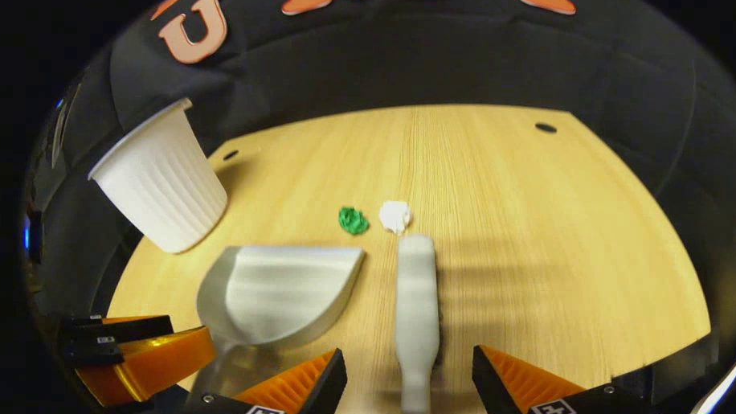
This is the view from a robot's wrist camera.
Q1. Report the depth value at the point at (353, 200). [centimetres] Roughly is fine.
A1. 37 cm.

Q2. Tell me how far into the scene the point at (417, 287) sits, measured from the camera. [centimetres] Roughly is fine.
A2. 20 cm.

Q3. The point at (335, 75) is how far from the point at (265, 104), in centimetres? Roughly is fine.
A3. 22 cm.

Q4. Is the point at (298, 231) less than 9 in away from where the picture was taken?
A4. No.

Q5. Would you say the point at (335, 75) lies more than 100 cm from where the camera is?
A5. No.

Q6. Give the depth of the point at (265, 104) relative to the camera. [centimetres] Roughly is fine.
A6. 64 cm.

